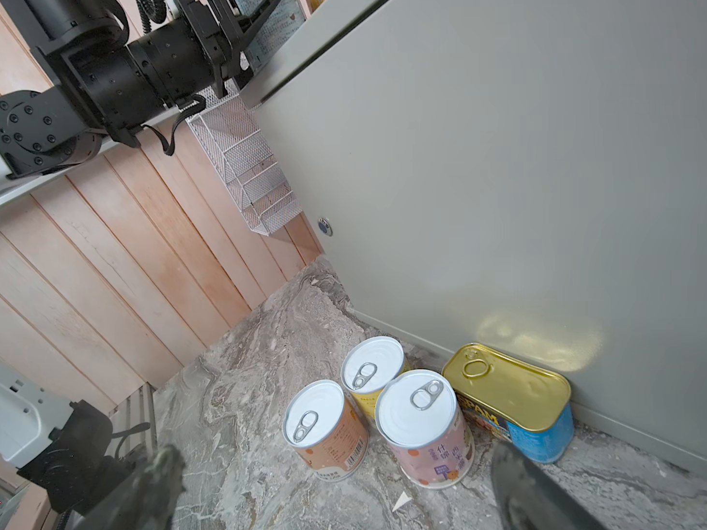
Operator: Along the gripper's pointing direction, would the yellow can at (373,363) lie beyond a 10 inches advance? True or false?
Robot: False
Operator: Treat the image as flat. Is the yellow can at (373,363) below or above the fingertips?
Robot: In the image, the yellow can at (373,363) is above the fingertips.
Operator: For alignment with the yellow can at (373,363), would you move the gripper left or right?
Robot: Right, as far as I can tell.
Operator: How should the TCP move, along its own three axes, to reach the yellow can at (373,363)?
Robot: It's 1.8 inches right, 6.0 inches down and 8.5 inches forward.
